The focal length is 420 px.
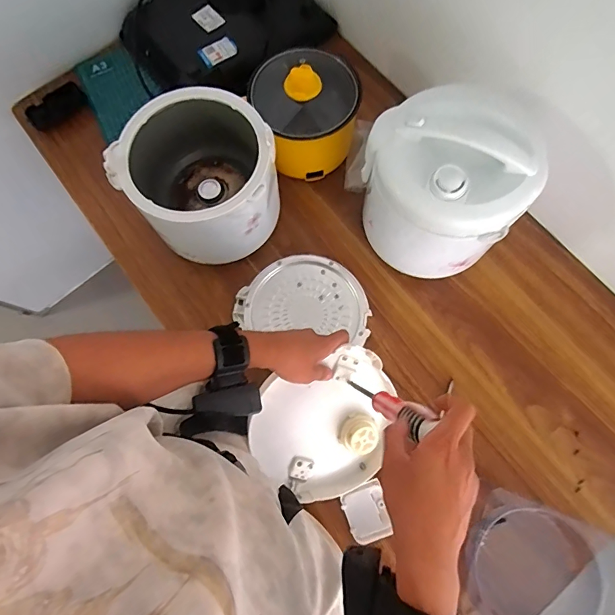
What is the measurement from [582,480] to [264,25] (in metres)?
0.915

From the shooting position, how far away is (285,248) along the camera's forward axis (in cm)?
68.9

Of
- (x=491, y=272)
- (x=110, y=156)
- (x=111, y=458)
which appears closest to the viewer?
(x=111, y=458)

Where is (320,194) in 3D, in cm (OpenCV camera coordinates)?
(2.2, -19.4, 71.7)

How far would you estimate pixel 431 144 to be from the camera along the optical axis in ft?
1.660

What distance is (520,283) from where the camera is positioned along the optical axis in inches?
26.94

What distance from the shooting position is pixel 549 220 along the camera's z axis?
67.1cm

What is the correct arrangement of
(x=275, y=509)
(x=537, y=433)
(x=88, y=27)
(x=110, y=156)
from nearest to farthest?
(x=275, y=509)
(x=110, y=156)
(x=537, y=433)
(x=88, y=27)

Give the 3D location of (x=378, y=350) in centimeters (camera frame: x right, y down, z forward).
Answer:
(11.1, 6.7, 65.3)

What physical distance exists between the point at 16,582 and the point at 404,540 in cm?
25.3

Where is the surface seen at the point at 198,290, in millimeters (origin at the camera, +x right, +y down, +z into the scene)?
(-176, -28, 679)

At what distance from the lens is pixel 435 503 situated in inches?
12.94

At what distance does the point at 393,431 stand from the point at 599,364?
0.457 meters

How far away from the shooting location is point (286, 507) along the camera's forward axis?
44.5 cm

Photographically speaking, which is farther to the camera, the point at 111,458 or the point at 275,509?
the point at 275,509

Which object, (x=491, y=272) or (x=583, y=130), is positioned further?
(x=491, y=272)

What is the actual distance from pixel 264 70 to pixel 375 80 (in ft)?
0.924

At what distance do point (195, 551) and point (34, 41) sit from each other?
1.012 meters

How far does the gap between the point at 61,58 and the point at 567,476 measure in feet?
4.045

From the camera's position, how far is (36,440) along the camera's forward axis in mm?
289

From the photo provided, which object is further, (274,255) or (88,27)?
(88,27)

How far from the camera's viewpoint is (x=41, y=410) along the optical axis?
297 millimetres

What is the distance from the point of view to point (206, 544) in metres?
0.276
